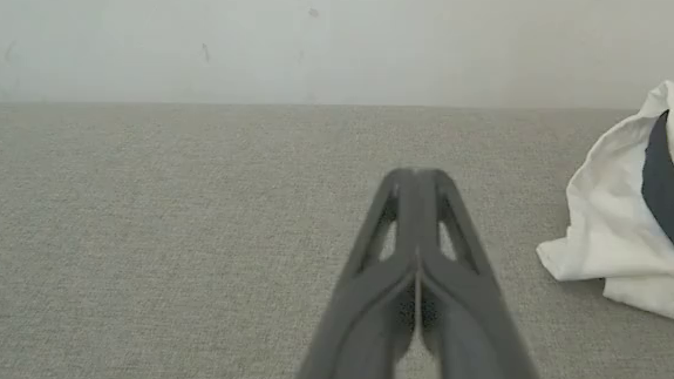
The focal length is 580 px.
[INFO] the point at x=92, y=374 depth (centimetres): 27.3
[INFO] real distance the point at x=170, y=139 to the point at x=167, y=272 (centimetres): 16.2
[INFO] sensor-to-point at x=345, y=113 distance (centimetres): 48.4
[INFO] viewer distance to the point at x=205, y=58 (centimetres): 65.5
